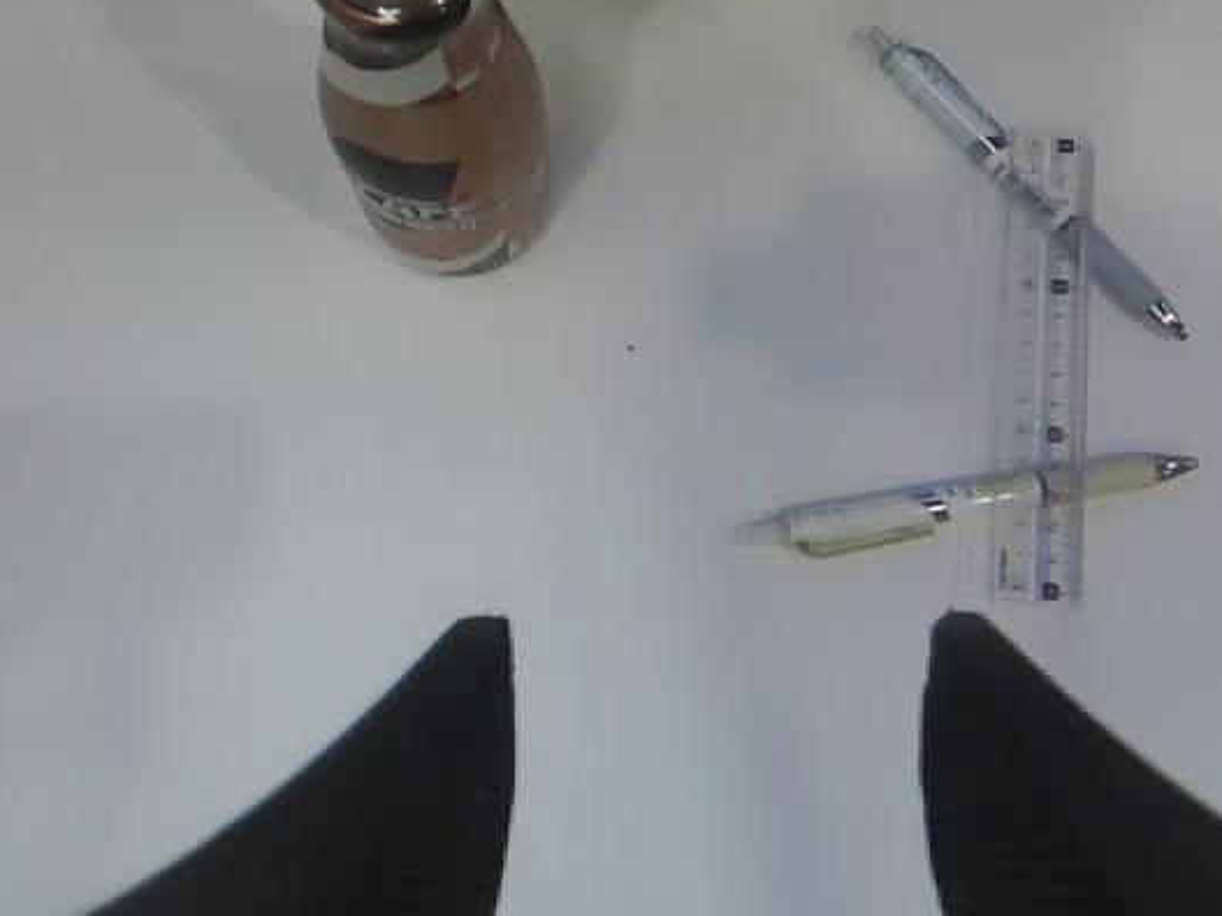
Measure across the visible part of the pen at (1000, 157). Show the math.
Physical size ≈ 14.8 cm
Edge pixels: (873, 28), (1177, 337)
Apparent size = √((1177 - 873)² + (337 - 28)²) = 433 px
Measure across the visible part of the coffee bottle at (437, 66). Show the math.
Physical size ≈ 5.0 cm
Edge pixels: (319, 85), (528, 52)
Apparent size = √((528 - 319)² + (85 - 52)²) = 212 px
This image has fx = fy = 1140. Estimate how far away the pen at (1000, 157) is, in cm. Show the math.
Distance = focal length × physical size / apparent size = 1140 × 14.8 / 433 = 39.0 cm
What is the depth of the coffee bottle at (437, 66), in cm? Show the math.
Distance = focal length × physical size / apparent size = 1140 × 5.0 / 212 = 26.9 cm
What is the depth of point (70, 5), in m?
0.37
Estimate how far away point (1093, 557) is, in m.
0.37
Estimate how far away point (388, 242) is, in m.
0.34
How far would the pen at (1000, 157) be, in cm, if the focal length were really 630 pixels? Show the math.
Distance = focal length × physical size / apparent size = 630 × 14.8 / 433 = 21.5 cm
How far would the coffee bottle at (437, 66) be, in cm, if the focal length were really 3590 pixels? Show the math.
Distance = focal length × physical size / apparent size = 3590 × 5.0 / 212 = 84.7 cm
